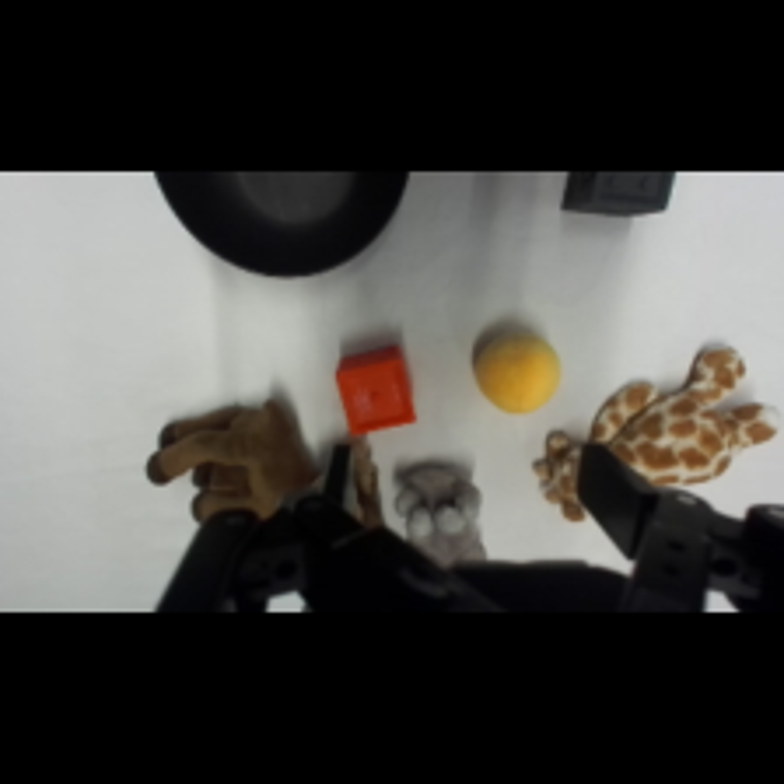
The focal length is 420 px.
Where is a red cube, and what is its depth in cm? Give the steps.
Pixel: (376, 386)
Endpoints: (340, 398), (408, 381)
Apparent size = √((408 − 340)² + (398 − 381)²) = 70 px
Actual size ≈ 5.7 cm
Distance = focal length × actual size / apparent size = 420 × 5.7 / 70 = 34.2 cm
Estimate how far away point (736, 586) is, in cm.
10.2
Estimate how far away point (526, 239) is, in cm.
36.2
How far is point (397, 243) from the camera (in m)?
0.361
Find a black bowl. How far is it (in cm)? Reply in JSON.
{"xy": [281, 218], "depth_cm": 35.2}
